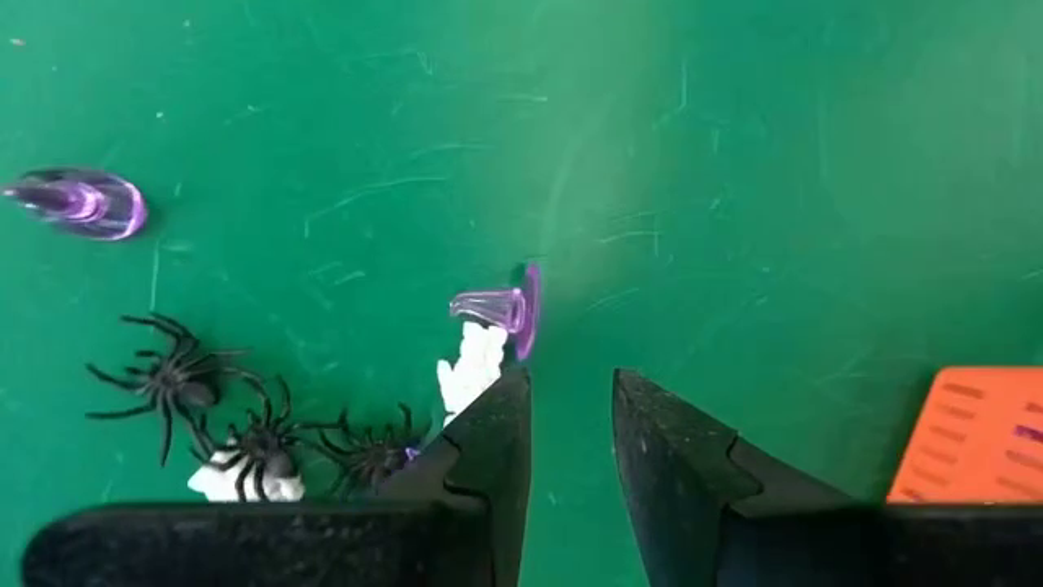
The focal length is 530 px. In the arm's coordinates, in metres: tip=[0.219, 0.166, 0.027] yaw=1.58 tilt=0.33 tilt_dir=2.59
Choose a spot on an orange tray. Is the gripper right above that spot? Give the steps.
Orange tray: pixel (972, 462)
Spot straight below the gripper: (541, 361)
Gap right in the picture ≈ 0.119 m
Gap up in the picture ≈ -0.030 m
Picture right, in the arm's axes = (cos(yaw), sin(yaw)) = (cos(1.58), sin(1.58)) = (-0.009, 1.000)
Picture up, in the arm's axes = (-sin(yaw), cos(yaw)) = (-1.000, -0.009)
Move = gap right × picture right + gap up × picture up = 0.119 × (-0.009, 1.000) + (-0.030) × (-1.000, -0.009) = (0.029, 0.119) m
Goal = tip + move = (0.219, 0.166) + (0.029, 0.119) = (0.248, 0.285) m
Length of the move = √(0.029² + 0.119²) = 0.122 m
Lined up (within 0.02 m)? 0.122 ≥ 0.02, so no
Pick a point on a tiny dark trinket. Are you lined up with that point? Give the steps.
Tiny dark trinket: pixel (370, 455)
Spot straight below the gripper: (541, 361)
Gap right in the picture ≈ -0.044 m
Gap up in the picture ≈ -0.022 m
Picture right, in the arm's axes = (cos(yaw), sin(yaw)) = (cos(1.58), sin(1.58)) = (-0.009, 1.000)
Picture up, in the arm's axes = (-sin(yaw), cos(yaw)) = (-1.000, -0.009)
Move = gap right × picture right + gap up × picture up = -0.044 × (-0.009, 1.000) + (-0.022) × (-1.000, -0.009) = (0.022, -0.044) m
Goal = tip + move = (0.219, 0.166) + (0.022, -0.044) = (0.241, 0.122) m
Length of the move = √(0.022² + (-0.044)²) = 0.049 m
Lined up (within 0.02 m)? 0.049 ≥ 0.02, so no
